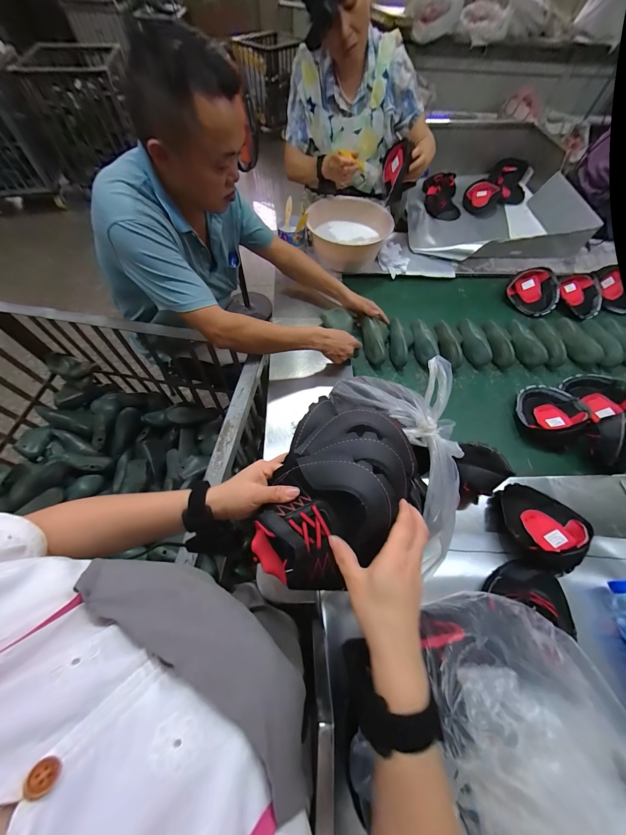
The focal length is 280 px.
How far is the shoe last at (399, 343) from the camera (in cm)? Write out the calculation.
Edges: (396, 318), (400, 370)
Real size ~ 16.3 cm
Apparent size = sqrt((400 - 396)**2 + (370 - 318)**2) = 52 px
Distance = focal length * real size / apparent size = 280 * 16.3 / 52 = 87.8 cm
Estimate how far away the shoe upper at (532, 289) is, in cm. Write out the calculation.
Edges: (505, 293), (559, 293)
Real size ~ 19.5 cm
Apparent size = 559 - 505 = 54 px
Distance = focal length * real size / apparent size = 280 * 19.5 / 54 = 101.1 cm
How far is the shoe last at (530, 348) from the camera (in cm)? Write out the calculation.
Edges: (510, 321), (541, 367)
Real size ~ 17.8 cm
Apparent size = sqrt((541 - 510)**2 + (367 - 321)**2) = 55 px
Distance = focal length * real size / apparent size = 280 * 17.8 / 55 = 90.6 cm
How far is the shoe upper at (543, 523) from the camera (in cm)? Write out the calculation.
Edges: (492, 501), (589, 550)
Real size ~ 23.3 cm
Apparent size = sqrt((589 - 492)**2 + (550 - 501)**2) = 109 px
Distance = focal length * real size / apparent size = 280 * 23.3 / 109 = 59.9 cm
